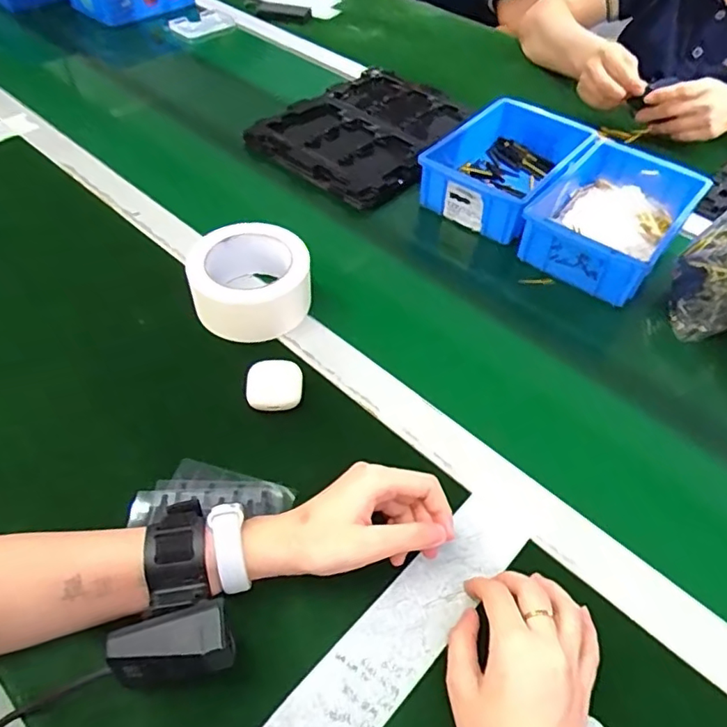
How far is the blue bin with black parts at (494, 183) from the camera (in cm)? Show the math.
Edges: (541, 108), (449, 221)
True size ≈ 17.7 cm
Size in the image = √((541 − 449)² + (221 − 108)²) = 146 px
Focal length ≈ 560 px
Depth = focal length × true size / size in the image = 560 × 17.7 / 146 = 67.9 cm
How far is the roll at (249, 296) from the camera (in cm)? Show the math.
Edges: (187, 282), (311, 282)
True size ≈ 11.8 cm
Size in the image = 311 − 187 = 124 px
Depth = focal length × true size / size in the image = 560 × 11.8 / 124 = 53.3 cm
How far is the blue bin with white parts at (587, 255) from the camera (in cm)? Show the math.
Edges: (648, 153), (559, 280)
True size ≈ 17.0 cm
Size in the image = √((648 − 559)² + (280 − 153)²) = 155 px
Depth = focal length × true size / size in the image = 560 × 17.0 / 155 = 61.4 cm
